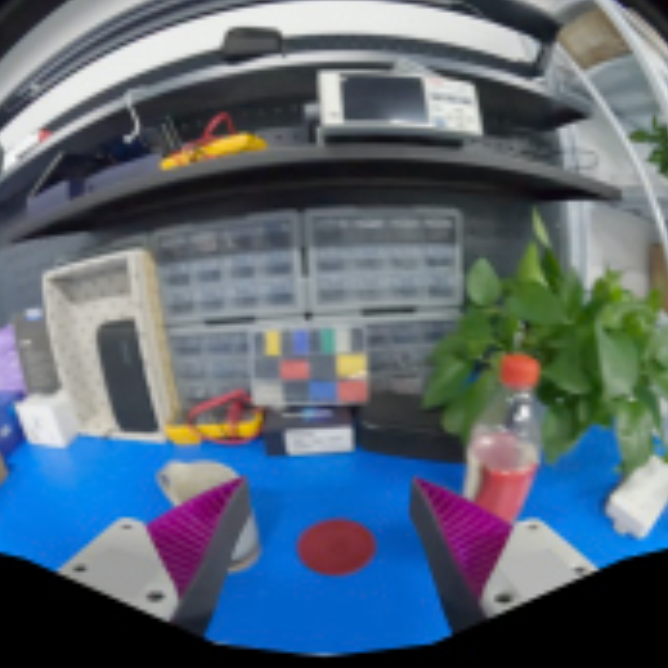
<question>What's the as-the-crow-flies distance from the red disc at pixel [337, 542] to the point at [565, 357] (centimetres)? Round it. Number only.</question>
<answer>32</answer>
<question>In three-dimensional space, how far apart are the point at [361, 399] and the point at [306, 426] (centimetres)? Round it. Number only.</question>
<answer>11</answer>
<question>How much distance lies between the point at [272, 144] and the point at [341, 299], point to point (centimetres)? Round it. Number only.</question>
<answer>43</answer>
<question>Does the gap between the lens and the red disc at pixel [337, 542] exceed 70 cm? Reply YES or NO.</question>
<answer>NO</answer>
